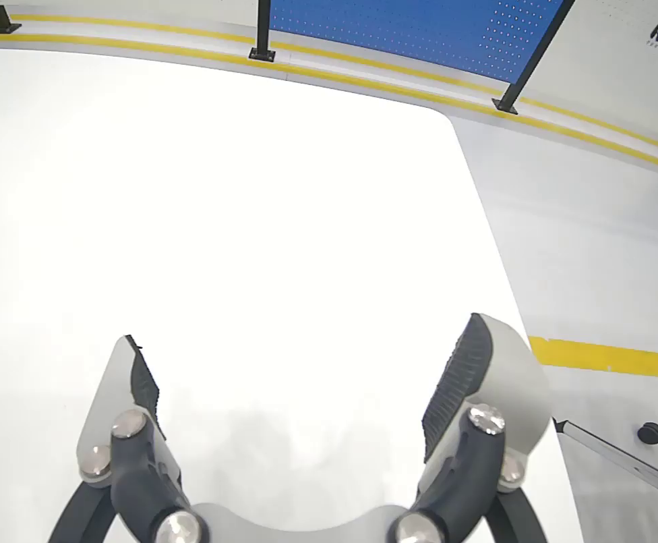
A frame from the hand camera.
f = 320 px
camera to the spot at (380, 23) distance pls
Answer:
I'd say 1.78 meters.
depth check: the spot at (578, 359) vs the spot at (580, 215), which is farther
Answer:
Farther: the spot at (580, 215)
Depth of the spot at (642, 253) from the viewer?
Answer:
I'd estimate 1.55 meters.
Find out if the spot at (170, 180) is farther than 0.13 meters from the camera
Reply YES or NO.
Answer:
YES
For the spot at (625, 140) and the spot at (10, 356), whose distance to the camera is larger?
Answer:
The spot at (625, 140) sits farther back.
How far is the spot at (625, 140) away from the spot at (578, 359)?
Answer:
They're about 1.80 meters apart.
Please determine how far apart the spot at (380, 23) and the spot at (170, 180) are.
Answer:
1.97 meters or so.
